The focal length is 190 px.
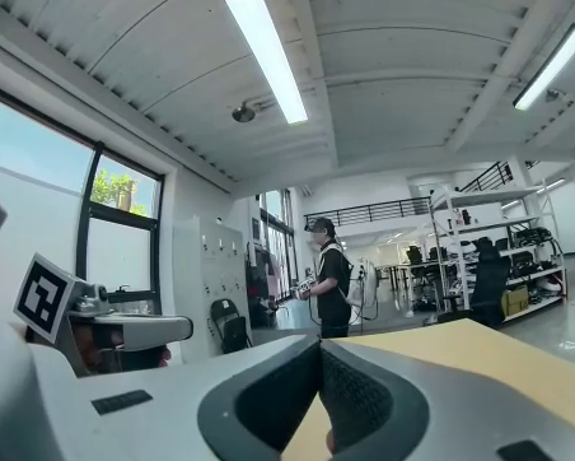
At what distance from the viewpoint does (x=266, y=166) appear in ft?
10.00

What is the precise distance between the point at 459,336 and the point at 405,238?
5995 mm

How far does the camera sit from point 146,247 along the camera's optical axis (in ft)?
7.03

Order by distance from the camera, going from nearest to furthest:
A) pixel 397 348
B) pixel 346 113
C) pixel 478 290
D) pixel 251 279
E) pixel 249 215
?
pixel 397 348 < pixel 478 290 < pixel 346 113 < pixel 251 279 < pixel 249 215

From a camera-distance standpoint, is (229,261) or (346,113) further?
(229,261)

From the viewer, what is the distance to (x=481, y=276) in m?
1.32

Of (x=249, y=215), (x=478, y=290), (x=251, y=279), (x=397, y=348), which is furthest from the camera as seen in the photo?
(x=249, y=215)

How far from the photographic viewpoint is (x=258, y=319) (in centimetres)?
305.0

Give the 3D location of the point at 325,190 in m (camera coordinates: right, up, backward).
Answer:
(1.148, 1.269, -5.922)

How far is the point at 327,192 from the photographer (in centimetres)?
588.0

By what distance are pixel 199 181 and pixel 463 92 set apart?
354.7cm

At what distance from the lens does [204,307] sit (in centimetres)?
186.0

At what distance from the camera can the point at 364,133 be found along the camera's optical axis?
2.27 metres

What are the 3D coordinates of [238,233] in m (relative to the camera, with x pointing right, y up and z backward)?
(-0.686, -0.041, -2.727)

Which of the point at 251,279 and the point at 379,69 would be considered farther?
the point at 251,279

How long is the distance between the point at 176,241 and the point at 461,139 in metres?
3.92

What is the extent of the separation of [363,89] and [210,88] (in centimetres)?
146.1

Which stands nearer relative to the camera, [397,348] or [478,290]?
[397,348]

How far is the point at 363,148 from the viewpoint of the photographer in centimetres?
260.8

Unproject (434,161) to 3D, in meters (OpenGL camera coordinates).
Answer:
(2.208, 1.133, -2.374)

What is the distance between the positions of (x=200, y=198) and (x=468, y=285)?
147.94 inches

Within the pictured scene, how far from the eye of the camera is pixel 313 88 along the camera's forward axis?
1.65 metres

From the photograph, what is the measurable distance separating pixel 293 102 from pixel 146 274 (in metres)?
2.36
